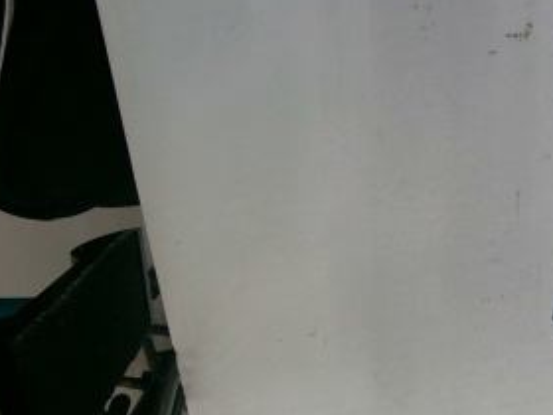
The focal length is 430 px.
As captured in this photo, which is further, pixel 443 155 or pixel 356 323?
pixel 356 323

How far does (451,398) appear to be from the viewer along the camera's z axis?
0.291 meters

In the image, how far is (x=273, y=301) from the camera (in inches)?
11.36

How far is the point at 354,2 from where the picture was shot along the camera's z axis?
24.1cm

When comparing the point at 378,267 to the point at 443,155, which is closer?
the point at 443,155

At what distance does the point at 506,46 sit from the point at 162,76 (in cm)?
20.0

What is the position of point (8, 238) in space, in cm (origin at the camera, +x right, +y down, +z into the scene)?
(-63.6, 7.4, 106.4)

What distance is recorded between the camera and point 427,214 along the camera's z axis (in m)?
0.263

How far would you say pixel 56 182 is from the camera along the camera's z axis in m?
0.388

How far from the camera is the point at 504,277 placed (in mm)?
267

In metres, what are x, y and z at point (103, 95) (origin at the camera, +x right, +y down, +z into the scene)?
(-0.138, -0.090, 0.356)

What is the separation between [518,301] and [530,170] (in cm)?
8.6

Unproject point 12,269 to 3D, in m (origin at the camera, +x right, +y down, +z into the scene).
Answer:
(-0.639, 0.152, 1.083)

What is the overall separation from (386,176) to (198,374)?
19.1cm

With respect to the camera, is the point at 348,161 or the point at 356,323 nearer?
the point at 348,161

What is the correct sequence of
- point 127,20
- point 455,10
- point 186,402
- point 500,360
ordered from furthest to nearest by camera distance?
point 186,402
point 500,360
point 127,20
point 455,10

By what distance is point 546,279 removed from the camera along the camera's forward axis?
26.4cm

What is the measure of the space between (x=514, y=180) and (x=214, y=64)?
194 mm

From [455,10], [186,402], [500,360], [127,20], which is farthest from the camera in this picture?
[186,402]

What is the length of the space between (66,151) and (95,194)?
0.047 metres

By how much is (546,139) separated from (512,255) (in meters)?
0.074

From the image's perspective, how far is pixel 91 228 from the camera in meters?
1.033

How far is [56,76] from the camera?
1.154ft
